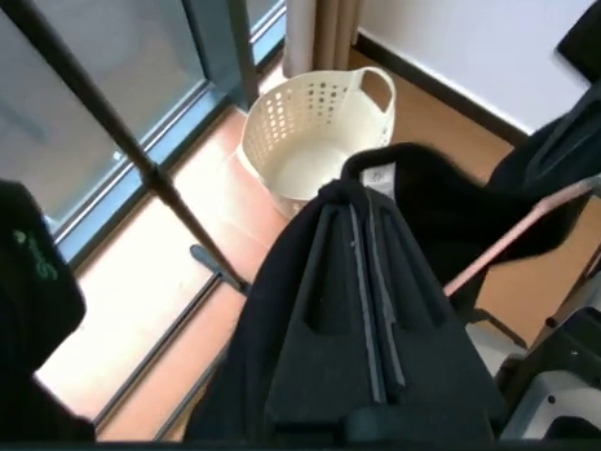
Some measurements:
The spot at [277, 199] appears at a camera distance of 1.18 m.
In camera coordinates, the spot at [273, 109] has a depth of 1.28 m.
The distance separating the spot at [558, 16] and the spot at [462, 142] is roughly 0.51 m.
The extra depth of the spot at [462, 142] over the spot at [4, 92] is 0.53 m.
